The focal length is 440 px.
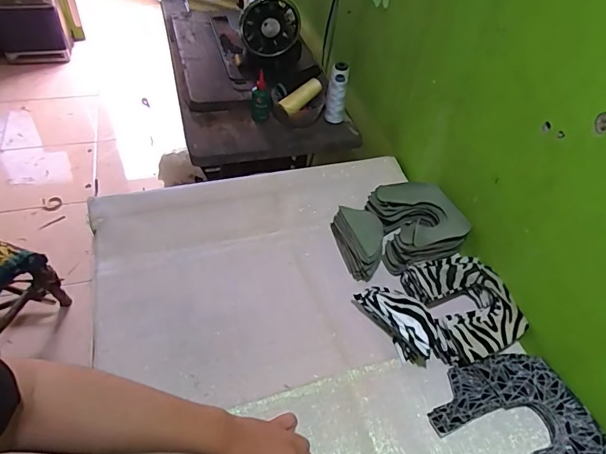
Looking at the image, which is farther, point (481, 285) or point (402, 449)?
point (481, 285)

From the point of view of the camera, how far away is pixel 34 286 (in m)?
1.33

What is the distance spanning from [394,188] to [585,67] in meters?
0.36

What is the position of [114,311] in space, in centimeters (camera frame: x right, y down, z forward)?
(-28.4, 12.7, 66.4)

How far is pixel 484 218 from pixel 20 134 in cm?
227.2

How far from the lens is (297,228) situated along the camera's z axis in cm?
80.5

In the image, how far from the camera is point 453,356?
63.1 centimetres

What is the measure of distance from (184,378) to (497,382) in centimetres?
42.4

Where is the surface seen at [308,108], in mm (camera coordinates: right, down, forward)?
(12, -278, 1005)

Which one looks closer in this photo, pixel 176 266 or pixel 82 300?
pixel 176 266

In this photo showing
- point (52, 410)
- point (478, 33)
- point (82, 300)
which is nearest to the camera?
point (52, 410)

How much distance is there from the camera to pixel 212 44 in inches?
47.66

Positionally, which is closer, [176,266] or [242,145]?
[176,266]

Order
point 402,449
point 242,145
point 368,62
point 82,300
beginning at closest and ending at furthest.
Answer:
point 402,449 → point 242,145 → point 368,62 → point 82,300

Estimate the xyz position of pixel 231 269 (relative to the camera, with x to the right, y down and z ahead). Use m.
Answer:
(-0.119, 0.070, 0.736)

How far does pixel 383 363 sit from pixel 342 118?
60.8cm

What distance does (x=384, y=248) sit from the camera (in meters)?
0.78

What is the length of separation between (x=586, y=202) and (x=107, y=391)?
562 millimetres

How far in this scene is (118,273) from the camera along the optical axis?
71.3 cm

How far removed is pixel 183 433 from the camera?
16.80 inches

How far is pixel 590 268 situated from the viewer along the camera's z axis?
54.0 cm

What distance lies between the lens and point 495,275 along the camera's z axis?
70.4cm

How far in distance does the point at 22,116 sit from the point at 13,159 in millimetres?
419
